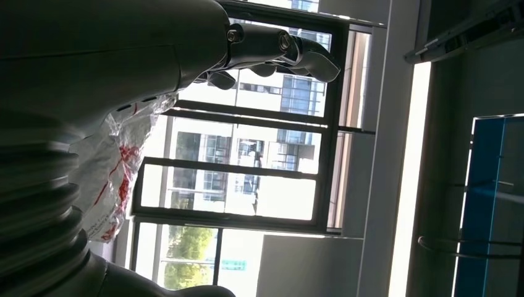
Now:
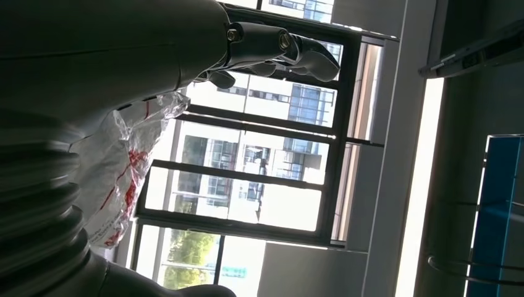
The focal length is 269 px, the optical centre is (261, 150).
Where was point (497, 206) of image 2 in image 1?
[484, 186]
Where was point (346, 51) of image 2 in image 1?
[335, 39]
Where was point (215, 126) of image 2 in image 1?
[207, 121]
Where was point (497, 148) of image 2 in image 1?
[483, 130]
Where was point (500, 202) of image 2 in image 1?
[487, 182]
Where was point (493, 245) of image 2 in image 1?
[481, 224]
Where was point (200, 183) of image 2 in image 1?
[195, 179]
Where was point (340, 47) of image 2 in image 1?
[329, 36]
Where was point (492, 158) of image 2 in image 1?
[478, 140]
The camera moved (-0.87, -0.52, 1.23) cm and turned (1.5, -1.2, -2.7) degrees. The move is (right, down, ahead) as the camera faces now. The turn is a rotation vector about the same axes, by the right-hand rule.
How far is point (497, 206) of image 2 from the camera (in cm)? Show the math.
In image 1: (484, 186)
Lens distortion: small
With the camera's turn undone = (484, 186) rotated by (-1.5, 1.2, 2.7) degrees = (493, 205)
Shift in x = 493 - 497 = -4 px, too small to triangulate
Depth by eye ≈ 119.2 cm
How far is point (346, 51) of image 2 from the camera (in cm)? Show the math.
In image 1: (335, 39)
Lens distortion: small
With the camera's turn undone = (335, 39) rotated by (-1.5, 1.2, 2.7) degrees = (345, 50)
Shift in x = 345 - 346 = -1 px, too small to triangulate
Depth by eye ≈ 296.8 cm
